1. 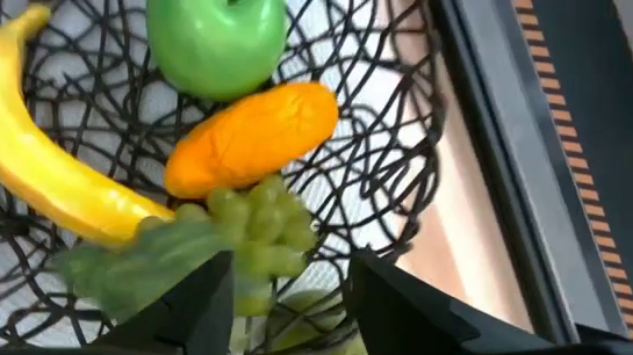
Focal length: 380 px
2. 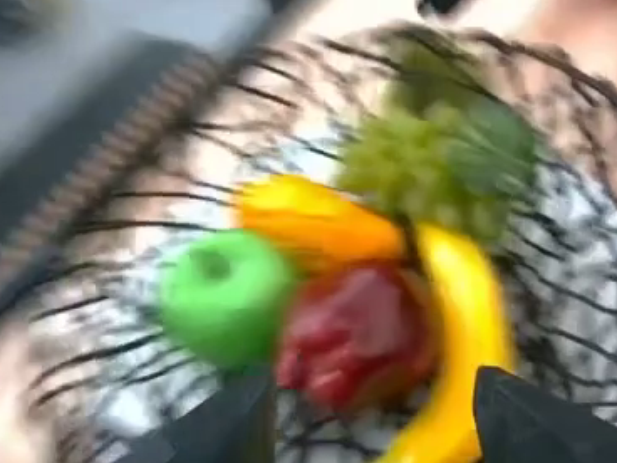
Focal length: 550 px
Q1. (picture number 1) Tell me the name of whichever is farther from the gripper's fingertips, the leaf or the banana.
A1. the banana

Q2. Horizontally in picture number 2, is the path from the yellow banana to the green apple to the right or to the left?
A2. left

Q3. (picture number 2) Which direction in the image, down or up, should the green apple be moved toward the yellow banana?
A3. down

